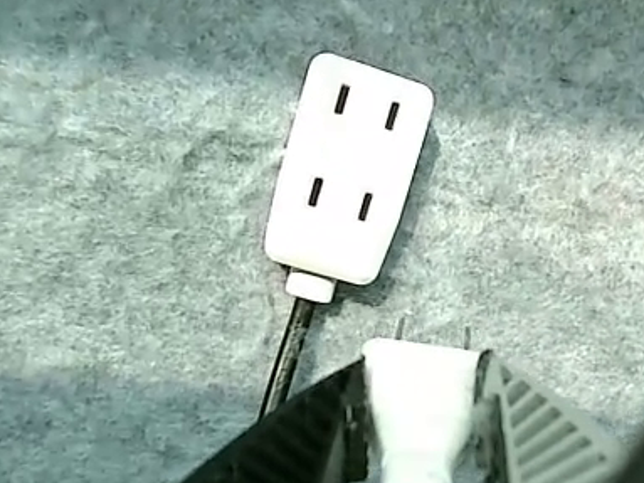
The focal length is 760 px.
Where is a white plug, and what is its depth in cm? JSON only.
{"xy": [424, 436], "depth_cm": 12.8}
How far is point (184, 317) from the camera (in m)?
0.194
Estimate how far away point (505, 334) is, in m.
0.214
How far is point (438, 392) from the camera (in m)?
0.139
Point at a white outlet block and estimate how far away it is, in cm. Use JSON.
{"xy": [348, 167], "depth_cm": 19.6}
